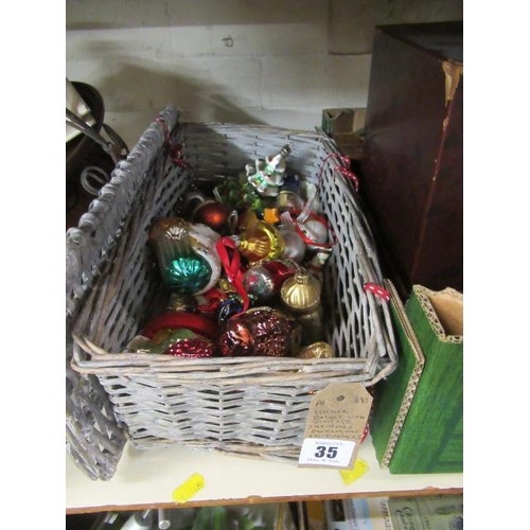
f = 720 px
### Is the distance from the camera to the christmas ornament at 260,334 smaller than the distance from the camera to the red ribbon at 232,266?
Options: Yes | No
Yes

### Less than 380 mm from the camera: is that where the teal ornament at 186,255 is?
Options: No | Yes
No

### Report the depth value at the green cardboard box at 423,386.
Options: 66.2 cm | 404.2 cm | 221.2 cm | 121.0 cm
66.2 cm

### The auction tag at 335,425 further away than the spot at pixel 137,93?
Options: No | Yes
No

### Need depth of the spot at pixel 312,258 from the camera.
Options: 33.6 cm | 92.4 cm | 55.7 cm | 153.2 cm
92.4 cm

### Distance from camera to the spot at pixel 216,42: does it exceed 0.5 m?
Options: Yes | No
Yes

